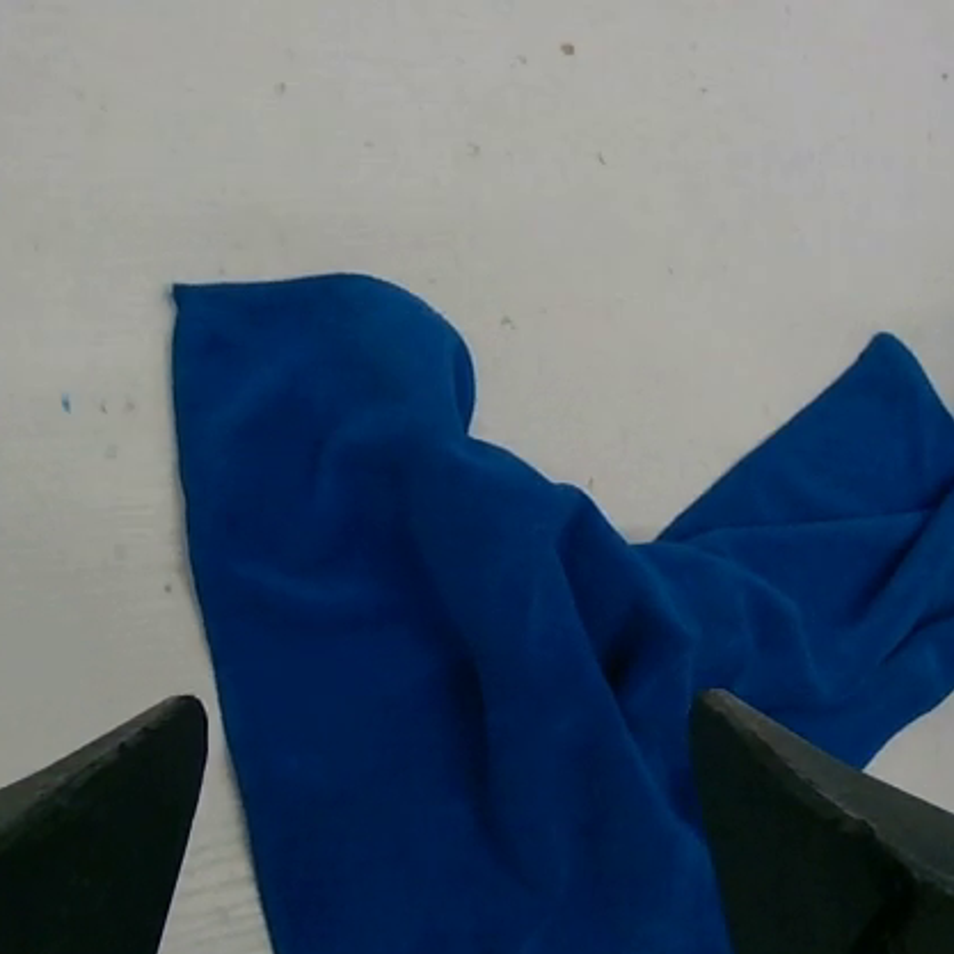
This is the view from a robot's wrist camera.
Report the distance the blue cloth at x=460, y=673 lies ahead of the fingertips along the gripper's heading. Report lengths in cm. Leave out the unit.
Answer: 9.2
